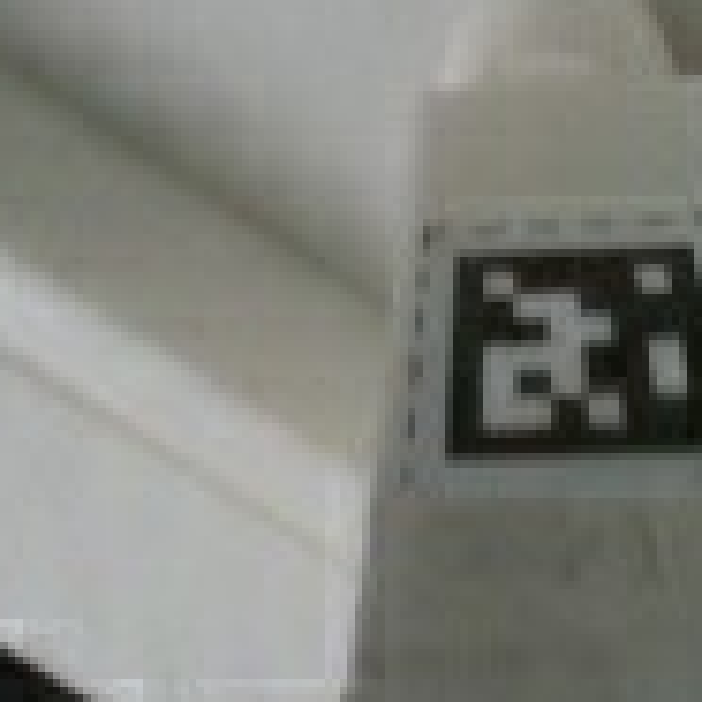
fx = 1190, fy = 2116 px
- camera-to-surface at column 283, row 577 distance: 13.8 centimetres
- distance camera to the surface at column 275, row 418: 13.5 centimetres
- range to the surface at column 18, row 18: 15.6 centimetres
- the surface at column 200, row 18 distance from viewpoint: 15.3 centimetres
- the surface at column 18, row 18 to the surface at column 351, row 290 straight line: 4.6 centimetres
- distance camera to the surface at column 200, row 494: 13.8 centimetres
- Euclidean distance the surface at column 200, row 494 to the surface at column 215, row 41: 3.4 centimetres
